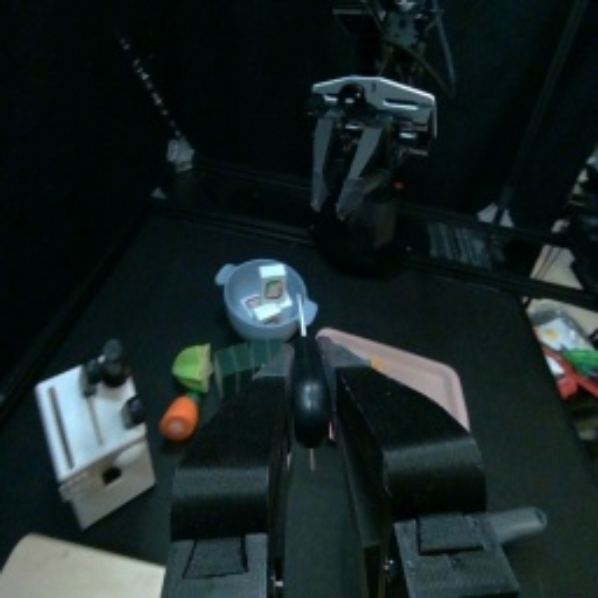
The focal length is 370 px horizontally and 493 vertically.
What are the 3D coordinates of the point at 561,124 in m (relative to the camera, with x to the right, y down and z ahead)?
(0.515, -0.262, 0.712)

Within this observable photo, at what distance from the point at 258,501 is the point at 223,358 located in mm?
410

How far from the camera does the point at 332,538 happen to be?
1.279ft

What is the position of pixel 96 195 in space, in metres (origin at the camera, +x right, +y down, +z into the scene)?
(-0.328, -0.130, 0.587)

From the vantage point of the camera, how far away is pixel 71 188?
0.530m

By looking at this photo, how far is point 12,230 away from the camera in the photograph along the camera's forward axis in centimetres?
43.9

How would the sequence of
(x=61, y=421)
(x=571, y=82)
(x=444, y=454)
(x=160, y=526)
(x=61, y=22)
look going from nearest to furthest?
(x=444, y=454)
(x=61, y=421)
(x=160, y=526)
(x=61, y=22)
(x=571, y=82)

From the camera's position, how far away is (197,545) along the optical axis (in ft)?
0.229

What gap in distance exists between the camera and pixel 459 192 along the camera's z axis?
2.637 feet

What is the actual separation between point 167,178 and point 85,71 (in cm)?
26.6

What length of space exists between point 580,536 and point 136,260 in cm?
68.5

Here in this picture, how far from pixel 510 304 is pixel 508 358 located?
0.120 meters

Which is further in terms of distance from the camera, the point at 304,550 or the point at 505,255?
the point at 505,255

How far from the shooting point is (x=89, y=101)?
1.800 ft

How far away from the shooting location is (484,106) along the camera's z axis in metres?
0.720

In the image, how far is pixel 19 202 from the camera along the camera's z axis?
0.445 meters

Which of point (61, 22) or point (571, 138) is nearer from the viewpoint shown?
point (61, 22)

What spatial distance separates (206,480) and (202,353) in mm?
420

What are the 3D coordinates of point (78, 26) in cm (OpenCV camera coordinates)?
(-31.2, -29.1, 51.0)

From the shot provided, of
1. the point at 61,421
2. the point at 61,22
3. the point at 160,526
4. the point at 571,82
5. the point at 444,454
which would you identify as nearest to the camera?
the point at 444,454

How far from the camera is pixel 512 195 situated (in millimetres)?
749

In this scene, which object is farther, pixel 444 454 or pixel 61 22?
pixel 61 22

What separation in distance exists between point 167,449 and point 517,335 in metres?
0.566
